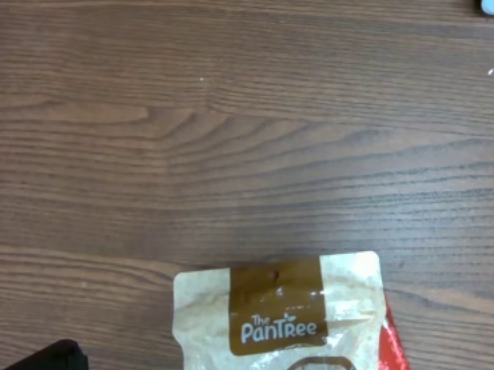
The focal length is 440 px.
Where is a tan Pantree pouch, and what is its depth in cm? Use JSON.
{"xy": [277, 325], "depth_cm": 30.6}
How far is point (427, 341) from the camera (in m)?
0.328
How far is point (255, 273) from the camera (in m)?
0.326
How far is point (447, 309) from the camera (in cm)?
33.0
